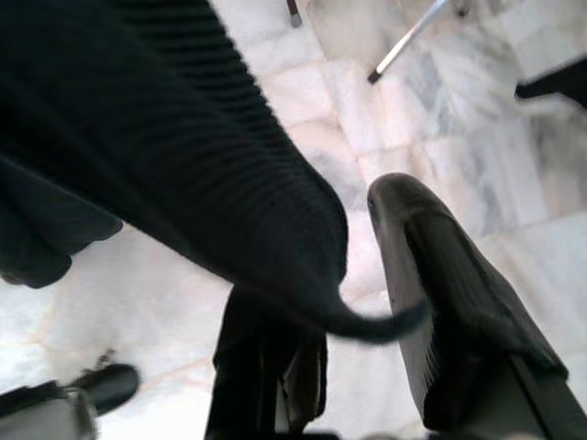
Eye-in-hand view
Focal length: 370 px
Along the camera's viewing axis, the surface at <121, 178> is 0.06 m out.
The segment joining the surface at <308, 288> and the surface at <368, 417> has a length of 0.79 m.
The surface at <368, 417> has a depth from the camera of 0.75 m.
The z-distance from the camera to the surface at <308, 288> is 0.08 m.
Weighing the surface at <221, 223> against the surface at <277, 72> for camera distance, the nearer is the surface at <221, 223>.
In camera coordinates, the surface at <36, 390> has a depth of 0.35 m.
